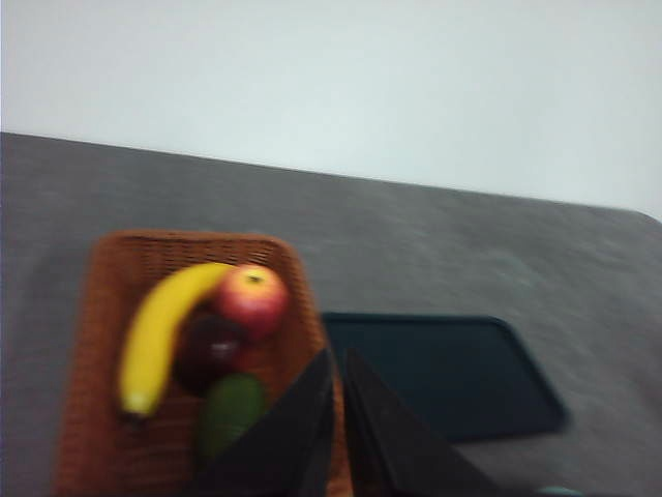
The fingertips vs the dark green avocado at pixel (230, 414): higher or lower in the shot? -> Higher
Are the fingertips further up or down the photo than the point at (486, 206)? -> Down
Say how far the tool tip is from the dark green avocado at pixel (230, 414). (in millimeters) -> 248 millimeters
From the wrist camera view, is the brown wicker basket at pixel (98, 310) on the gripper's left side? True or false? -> True
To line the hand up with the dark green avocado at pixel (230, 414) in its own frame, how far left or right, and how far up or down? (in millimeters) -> 80 millimeters left; 160 millimeters down
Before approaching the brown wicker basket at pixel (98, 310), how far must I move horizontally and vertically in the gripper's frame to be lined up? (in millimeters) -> 197 millimeters left; 110 millimeters down
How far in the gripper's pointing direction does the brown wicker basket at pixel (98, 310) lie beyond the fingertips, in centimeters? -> 23.8 centimeters
